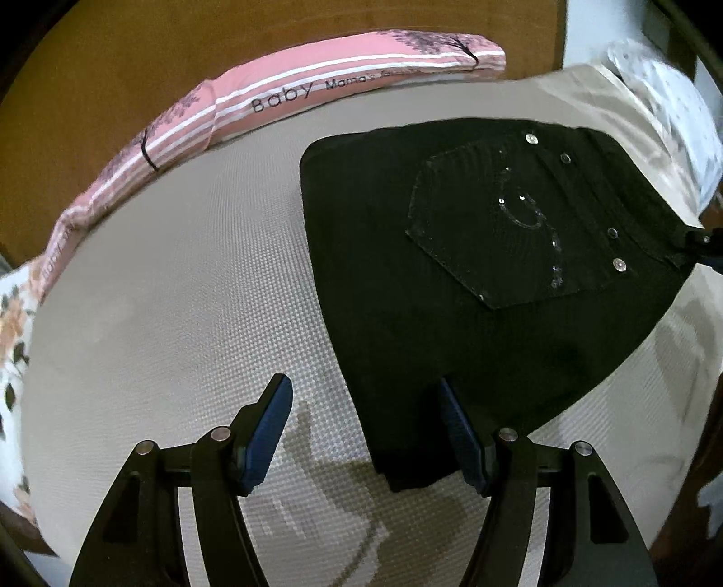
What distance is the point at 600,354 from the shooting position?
0.112 meters

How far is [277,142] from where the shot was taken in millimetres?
311

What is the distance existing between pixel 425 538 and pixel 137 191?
23.39 inches

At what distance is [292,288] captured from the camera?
0.619 ft

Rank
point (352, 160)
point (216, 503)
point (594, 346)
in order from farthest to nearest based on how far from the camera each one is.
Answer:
point (352, 160), point (594, 346), point (216, 503)

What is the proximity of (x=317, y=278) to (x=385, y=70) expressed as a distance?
16.01 inches

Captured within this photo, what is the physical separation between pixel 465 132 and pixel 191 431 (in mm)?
290

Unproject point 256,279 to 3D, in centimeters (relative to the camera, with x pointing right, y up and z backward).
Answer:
(-8.0, 2.0, -19.8)

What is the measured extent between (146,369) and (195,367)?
0.194ft

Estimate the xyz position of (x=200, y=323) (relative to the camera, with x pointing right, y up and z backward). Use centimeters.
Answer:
(-12.4, -1.3, -18.7)

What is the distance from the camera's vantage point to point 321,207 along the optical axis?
172 mm

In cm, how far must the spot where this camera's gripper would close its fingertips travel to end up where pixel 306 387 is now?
4.2

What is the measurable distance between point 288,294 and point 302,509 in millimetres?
138

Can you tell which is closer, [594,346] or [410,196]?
[594,346]

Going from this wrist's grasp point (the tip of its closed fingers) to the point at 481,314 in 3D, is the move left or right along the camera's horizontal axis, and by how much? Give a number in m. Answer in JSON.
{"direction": "right", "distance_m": 0.060}

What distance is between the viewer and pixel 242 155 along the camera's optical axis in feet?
1.021

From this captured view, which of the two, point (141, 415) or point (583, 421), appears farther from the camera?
point (141, 415)

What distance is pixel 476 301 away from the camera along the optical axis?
5.26 inches

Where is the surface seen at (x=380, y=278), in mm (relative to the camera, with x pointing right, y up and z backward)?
(9, 15, -146)

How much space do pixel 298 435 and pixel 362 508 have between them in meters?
0.054

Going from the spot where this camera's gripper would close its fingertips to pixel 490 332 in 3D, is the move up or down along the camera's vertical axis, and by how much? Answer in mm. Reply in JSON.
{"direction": "up", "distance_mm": 22}

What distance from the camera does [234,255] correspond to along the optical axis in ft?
0.706

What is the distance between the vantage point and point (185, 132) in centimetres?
30.3

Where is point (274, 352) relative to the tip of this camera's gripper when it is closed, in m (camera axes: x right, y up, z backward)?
(-0.056, 0.006, -0.037)

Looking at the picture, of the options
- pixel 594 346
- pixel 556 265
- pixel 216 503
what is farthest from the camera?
pixel 556 265

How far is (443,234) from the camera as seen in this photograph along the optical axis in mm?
150

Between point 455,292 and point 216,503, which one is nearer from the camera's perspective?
point 216,503
